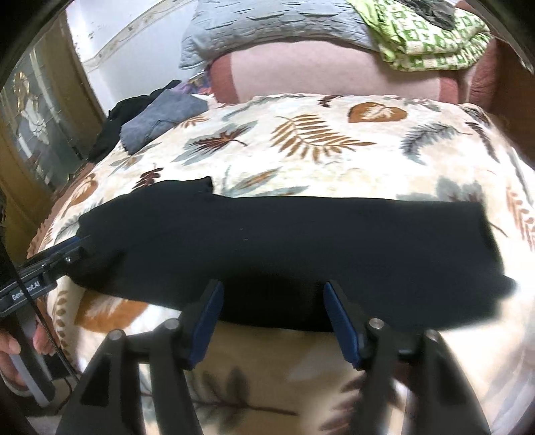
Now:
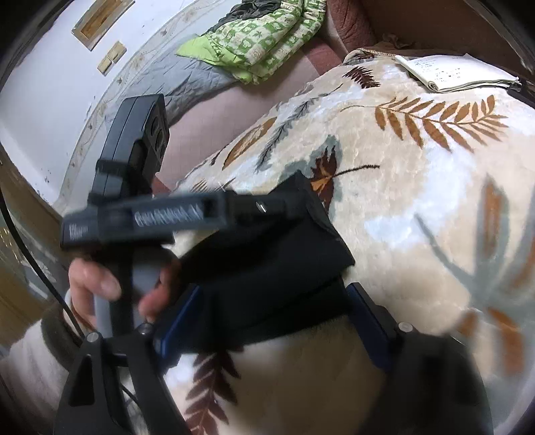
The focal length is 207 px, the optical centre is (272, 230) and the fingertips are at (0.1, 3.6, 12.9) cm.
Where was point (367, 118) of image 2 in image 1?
[502, 193]
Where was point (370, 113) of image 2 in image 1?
[503, 191]
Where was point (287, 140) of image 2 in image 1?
[435, 151]
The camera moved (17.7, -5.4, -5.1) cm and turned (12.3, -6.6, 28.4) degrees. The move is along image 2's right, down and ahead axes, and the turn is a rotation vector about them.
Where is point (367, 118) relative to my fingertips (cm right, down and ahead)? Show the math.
Same point in image 1: (502, 193)
Lens distortion: too large to triangulate
Depth ~ 18.3 cm
Right of the camera ~ 10.3 cm
Down from the camera ~ -12.2 cm
Offset = (right, down, depth) - fingertips = (10.3, -12.2, 18.3) - (0.1, 3.6, 12.9) = (10.2, -15.8, 5.4) cm
Is that point where the fingertips would close? no
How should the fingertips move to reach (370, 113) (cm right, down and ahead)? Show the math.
Same point in image 1: (503, 191)
Lens distortion: too large to triangulate
Depth ~ 18.4 cm
Right of the camera ~ 10.9 cm
Down from the camera ~ -13.0 cm
Offset = (right, down, depth) - fingertips = (10.9, -13.0, 18.4) - (0.1, 3.6, 12.9) = (10.8, -16.6, 5.5) cm
Is that point where the fingertips would close? no
